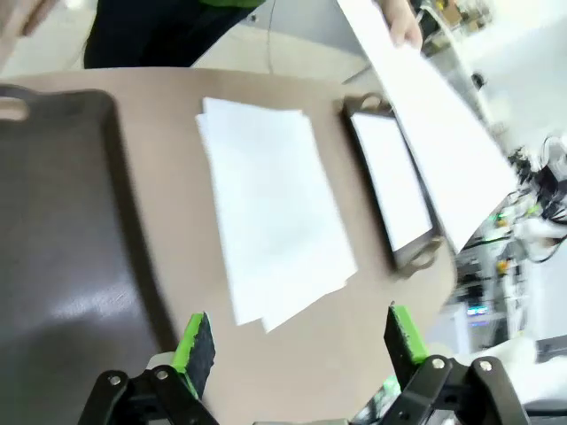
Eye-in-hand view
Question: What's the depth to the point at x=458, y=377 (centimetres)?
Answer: 8.6 cm

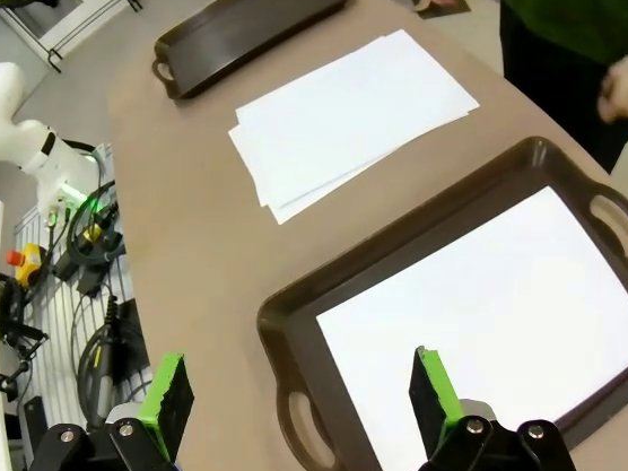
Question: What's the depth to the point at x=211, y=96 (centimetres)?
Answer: 68.4 cm

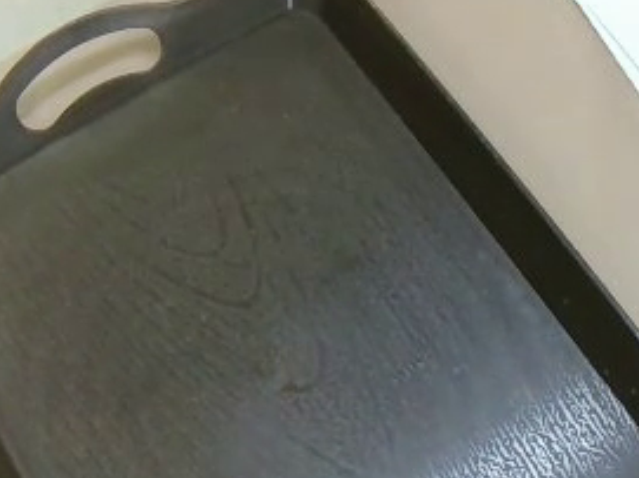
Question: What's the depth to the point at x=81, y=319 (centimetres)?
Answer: 39.6 cm

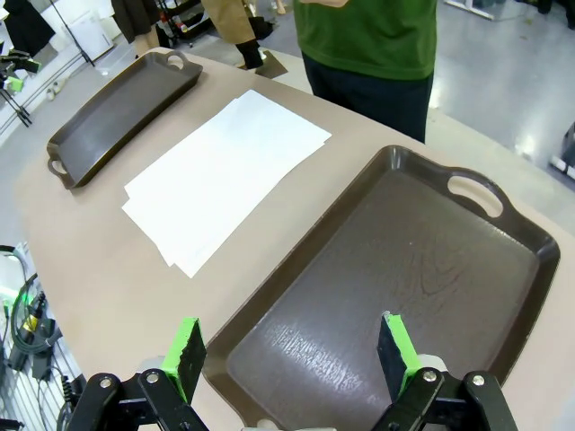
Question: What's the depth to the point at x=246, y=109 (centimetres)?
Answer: 56.7 cm

